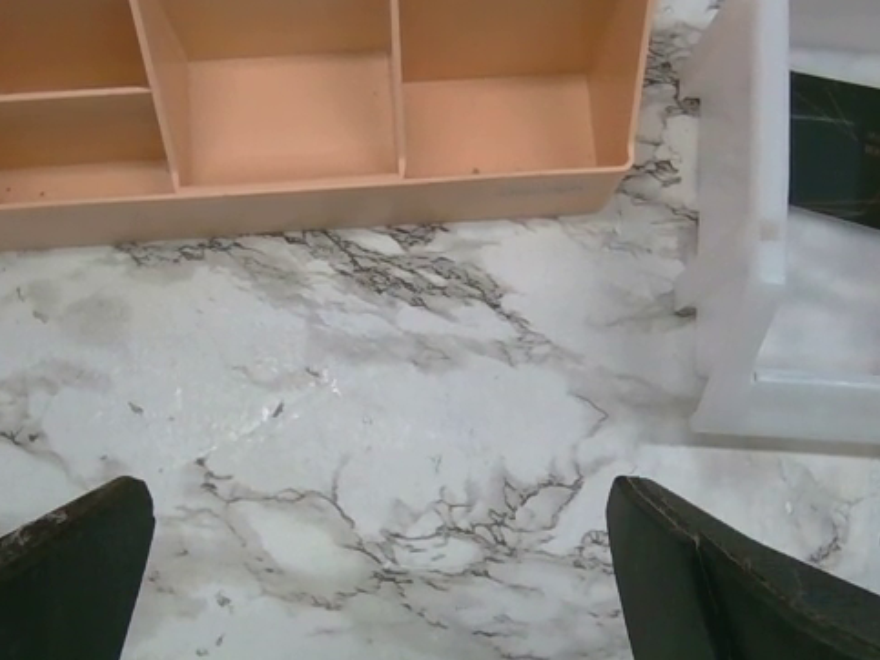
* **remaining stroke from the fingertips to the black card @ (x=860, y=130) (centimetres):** 20.6
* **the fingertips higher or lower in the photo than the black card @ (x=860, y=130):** lower
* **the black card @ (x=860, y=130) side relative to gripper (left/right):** right
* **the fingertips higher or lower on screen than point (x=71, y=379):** lower
